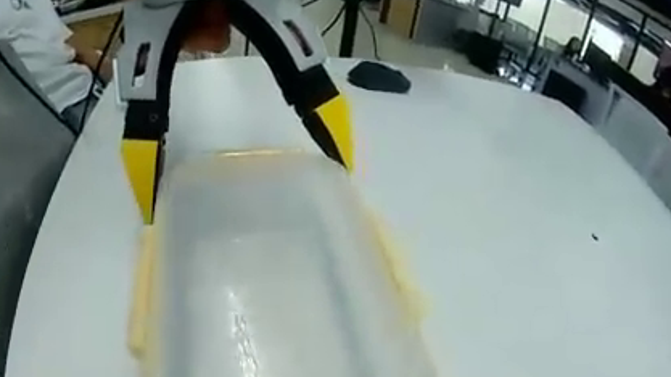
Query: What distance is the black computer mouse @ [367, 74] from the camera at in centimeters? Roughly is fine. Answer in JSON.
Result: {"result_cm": 48}
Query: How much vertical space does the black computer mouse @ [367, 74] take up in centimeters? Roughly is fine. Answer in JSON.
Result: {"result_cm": 3}
